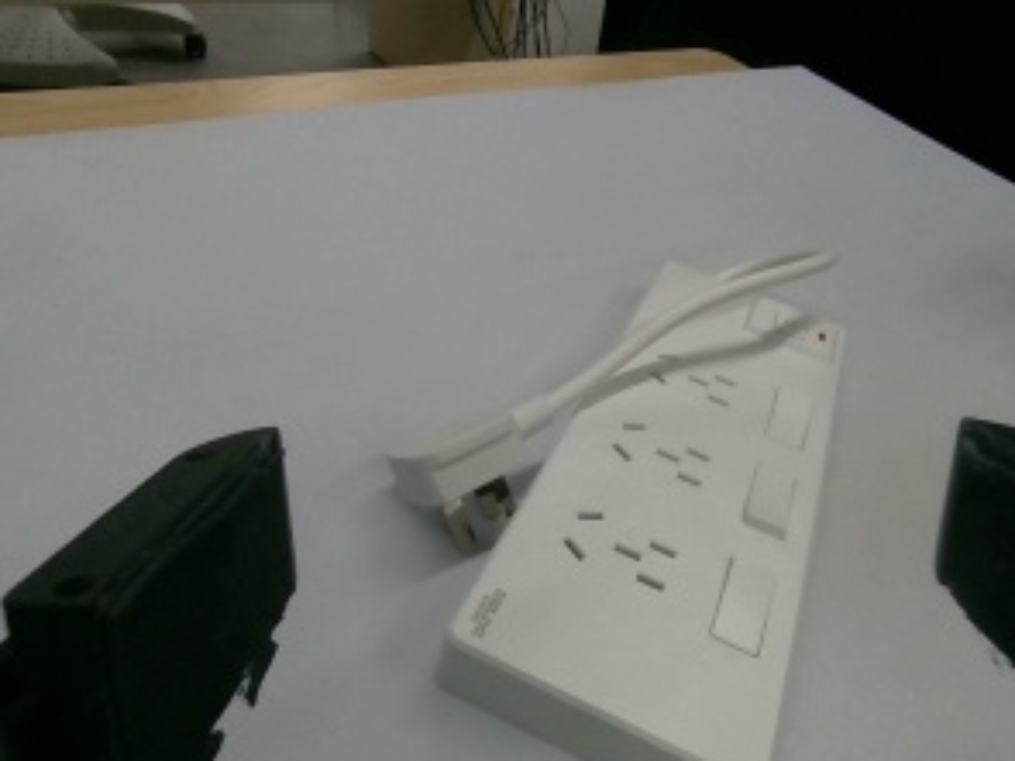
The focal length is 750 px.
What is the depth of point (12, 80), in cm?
147.6
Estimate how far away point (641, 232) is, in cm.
40.2
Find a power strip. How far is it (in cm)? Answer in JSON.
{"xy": [621, 635], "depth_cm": 19.6}
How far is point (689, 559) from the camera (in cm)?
21.8
